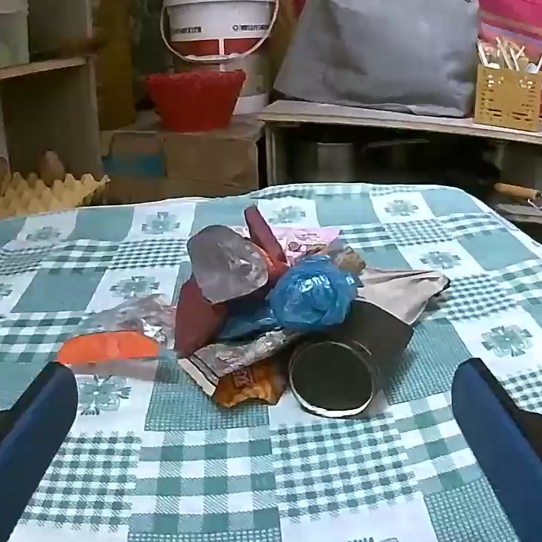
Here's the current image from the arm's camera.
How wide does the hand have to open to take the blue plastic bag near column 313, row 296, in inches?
Around 1.7 inches
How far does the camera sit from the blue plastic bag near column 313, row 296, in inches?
Around 9.5 inches
